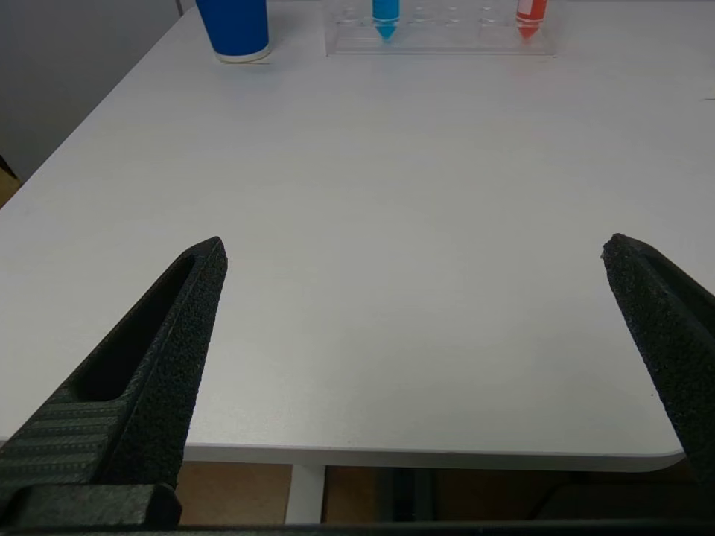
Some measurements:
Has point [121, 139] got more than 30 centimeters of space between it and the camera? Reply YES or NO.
YES

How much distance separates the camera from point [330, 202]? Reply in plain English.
Point [330, 202] lies at roughly 37.0 centimeters from the camera.

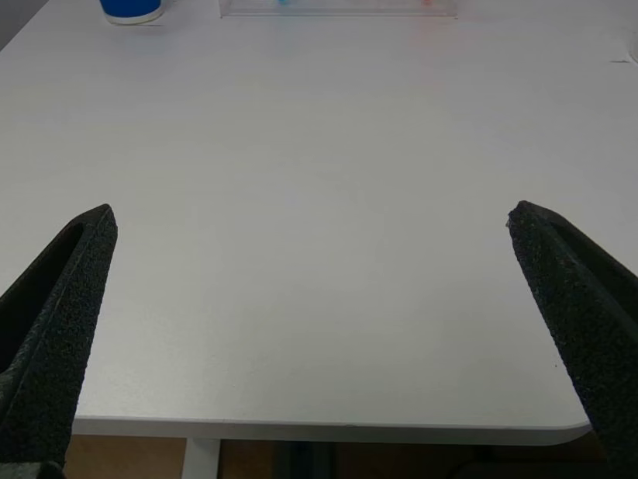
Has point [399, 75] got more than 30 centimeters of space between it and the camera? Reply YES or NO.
YES

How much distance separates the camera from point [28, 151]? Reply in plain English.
Point [28, 151] lies at roughly 37.4 centimeters from the camera.

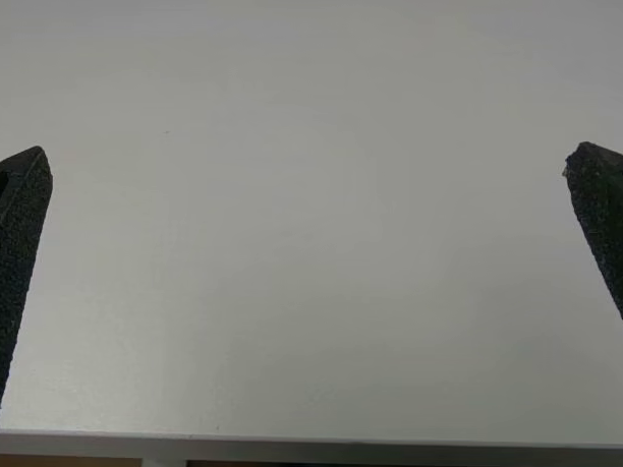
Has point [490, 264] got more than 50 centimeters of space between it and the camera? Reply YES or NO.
NO

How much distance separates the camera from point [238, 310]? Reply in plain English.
Point [238, 310] lies at roughly 27.9 centimeters from the camera.

